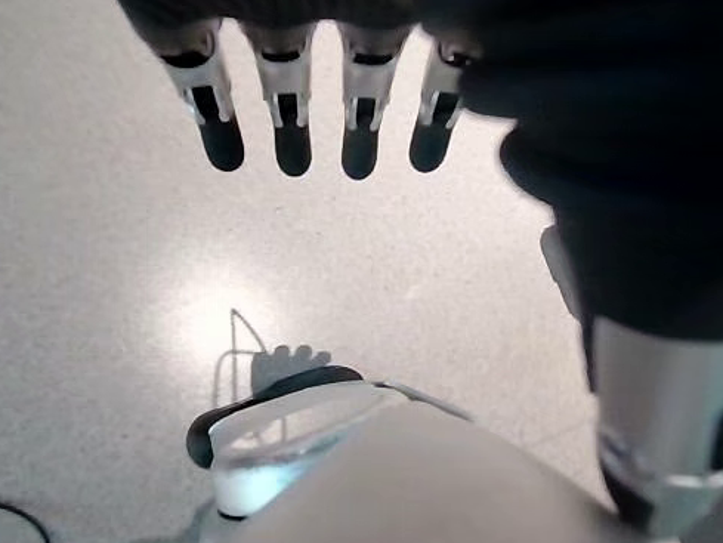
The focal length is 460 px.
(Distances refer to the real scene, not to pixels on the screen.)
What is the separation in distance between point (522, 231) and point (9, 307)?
0.596m

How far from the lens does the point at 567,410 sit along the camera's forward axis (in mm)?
544

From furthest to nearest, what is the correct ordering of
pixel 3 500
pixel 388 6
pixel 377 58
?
pixel 3 500
pixel 377 58
pixel 388 6

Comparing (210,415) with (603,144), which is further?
(210,415)

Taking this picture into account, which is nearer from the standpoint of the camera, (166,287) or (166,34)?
(166,34)

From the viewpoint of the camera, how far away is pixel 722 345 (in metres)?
0.072

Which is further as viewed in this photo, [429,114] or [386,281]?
[386,281]

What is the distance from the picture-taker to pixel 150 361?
49.5 centimetres

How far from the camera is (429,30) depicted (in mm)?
88

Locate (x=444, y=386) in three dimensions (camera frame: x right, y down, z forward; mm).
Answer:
(96, 133, 530)

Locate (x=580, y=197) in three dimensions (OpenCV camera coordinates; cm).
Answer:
(3.4, -1.1, 7.5)

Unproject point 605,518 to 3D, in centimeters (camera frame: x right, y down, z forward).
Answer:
(6.5, 6.6, 12.2)

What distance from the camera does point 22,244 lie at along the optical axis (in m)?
0.501

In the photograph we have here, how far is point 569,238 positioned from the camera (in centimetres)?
8.1

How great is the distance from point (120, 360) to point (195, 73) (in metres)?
0.443

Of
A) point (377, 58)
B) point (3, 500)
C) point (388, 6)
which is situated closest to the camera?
point (388, 6)

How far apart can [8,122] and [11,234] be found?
0.438 feet

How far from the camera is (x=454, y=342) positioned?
54.4 centimetres

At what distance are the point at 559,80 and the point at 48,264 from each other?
0.571 metres

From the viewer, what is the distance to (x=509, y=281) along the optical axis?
1.873ft

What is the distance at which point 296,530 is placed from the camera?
142 mm

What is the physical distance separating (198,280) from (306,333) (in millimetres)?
138

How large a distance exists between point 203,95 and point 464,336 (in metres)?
0.452
